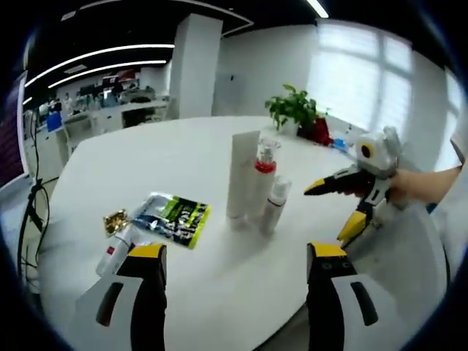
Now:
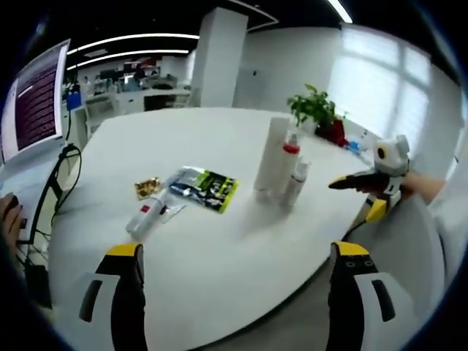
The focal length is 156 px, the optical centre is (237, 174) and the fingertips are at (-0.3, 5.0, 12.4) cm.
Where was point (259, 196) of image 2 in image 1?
[234, 223]
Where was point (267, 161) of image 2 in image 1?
[237, 185]
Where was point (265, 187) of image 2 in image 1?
[238, 214]
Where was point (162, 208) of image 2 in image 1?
[129, 246]
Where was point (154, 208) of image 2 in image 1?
[119, 248]
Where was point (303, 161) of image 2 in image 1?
[281, 182]
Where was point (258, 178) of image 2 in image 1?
[229, 204]
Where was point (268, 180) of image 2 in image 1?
[241, 206]
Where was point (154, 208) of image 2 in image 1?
[120, 249]
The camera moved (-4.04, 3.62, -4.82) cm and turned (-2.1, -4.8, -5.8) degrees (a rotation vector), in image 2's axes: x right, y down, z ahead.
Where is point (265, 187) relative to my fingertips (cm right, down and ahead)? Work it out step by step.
Same point in image 1: (238, 214)
Lens distortion: small
Without the rotation = (238, 214) rotated by (2.1, 4.8, 5.8) degrees = (247, 209)
Disparity in y = 209 − 187 = 22 px
Pixels from centre = 209 − 174 = 35 px
Depth = (focal length × move down − pixels from centre × move ahead) / disparity = (156 × 3.62 − 35 × (-4.82)) / 22 = (564.72 − (-168.7)) / 22 = 733.42 / 22 = 33.3 cm
Right of the camera = (x − centre x) × depth / focal length = (265 − 237) × 33.3 / 156 = 6.0 cm
Down from the camera = (y − centre y) × depth / focal length = (187 − 174) × 33.3 / 156 = 2.8 cm
Offset = (right, down, depth) − fingertips = (6.0, 2.8, 33.3) − (-0.3, 5.0, 12.4) = (6.3, -2.2, 20.9) cm
Between the fingers? no
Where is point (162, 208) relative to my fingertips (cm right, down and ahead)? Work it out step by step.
Same point in image 1: (129, 246)
Lens distortion: too large to triangulate
Depth ≈ 28.5 cm
Right of the camera ≈ -15.1 cm
Down from the camera ≈ 6.8 cm
Offset = (right, down, depth) − fingertips = (-15.1, 6.8, 28.5) − (-0.3, 5.0, 12.4) = (-14.8, 1.8, 16.1) cm
Between the fingers? no
